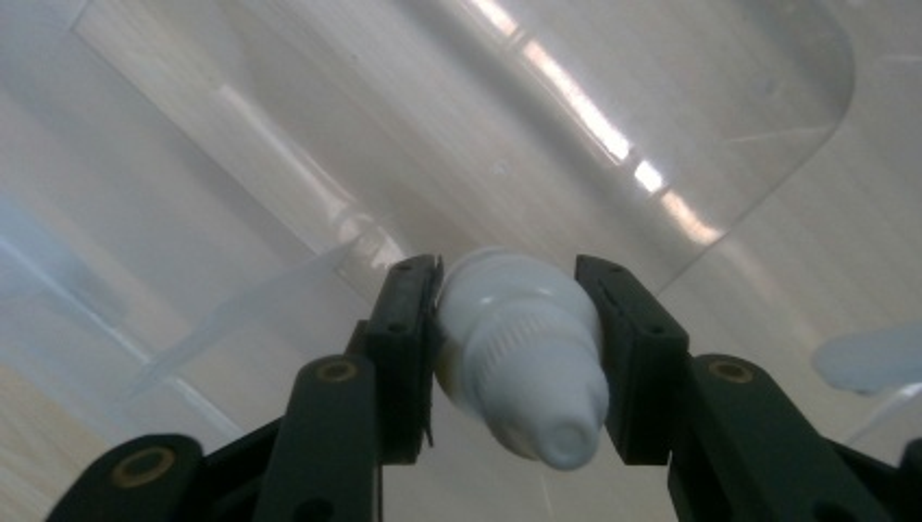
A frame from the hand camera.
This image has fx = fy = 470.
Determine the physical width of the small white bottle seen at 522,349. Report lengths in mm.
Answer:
Maybe 28 mm.
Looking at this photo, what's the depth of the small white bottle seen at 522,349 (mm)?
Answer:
The depth is 71 mm.
